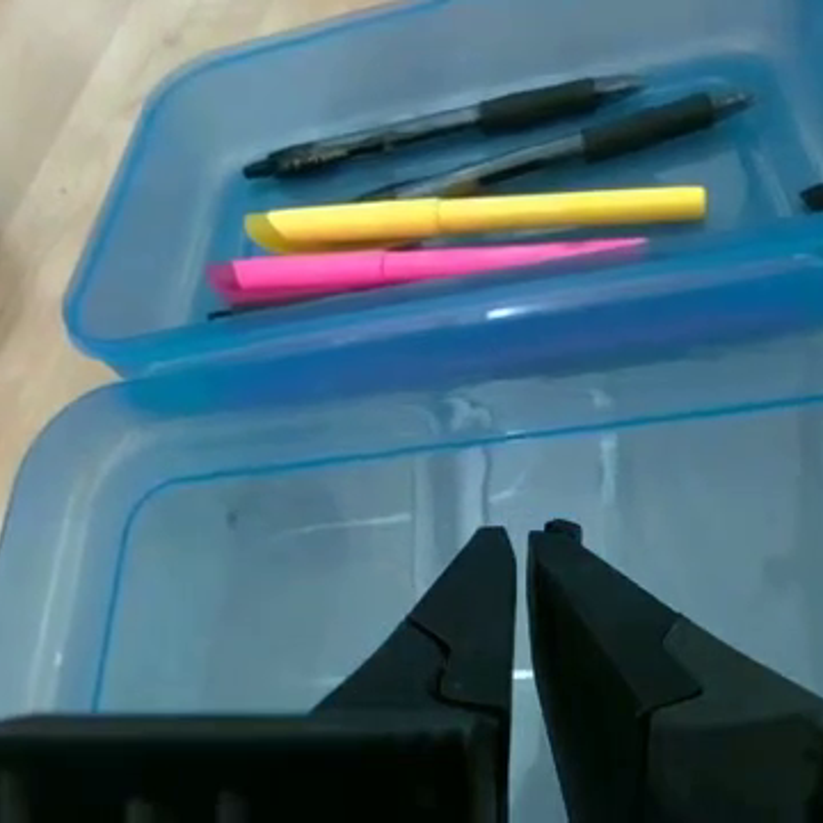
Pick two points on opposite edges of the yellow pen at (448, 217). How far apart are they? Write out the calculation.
Physical size ≈ 14.5 cm
Opposite edges: (248, 234), (706, 196)
Size in the image = √((706 - 248)² + (234 - 196)²) = 460 px
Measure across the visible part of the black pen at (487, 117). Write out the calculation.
Physical size ≈ 15.0 cm
Opposite edges: (246, 175), (639, 82)
Size in the image = √((639 - 246)² + (175 - 82)²) = 404 px
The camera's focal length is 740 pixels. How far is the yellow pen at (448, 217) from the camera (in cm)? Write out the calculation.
Depth = focal length × physical size / size in the image = 740 × 14.5 / 460 = 23.3 cm
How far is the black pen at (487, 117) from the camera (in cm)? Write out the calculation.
Depth = focal length × physical size / size in the image = 740 × 15.0 / 404 = 27.5 cm
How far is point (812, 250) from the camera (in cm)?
16.3
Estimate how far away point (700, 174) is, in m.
0.229
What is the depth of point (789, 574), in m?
0.154
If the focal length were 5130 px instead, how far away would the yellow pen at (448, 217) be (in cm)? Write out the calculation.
Depth = focal length × physical size / size in the image = 5130 × 14.5 / 460 = 161.7 cm
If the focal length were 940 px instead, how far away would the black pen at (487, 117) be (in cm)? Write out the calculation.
Depth = focal length × physical size / size in the image = 940 × 15.0 / 404 = 34.9 cm
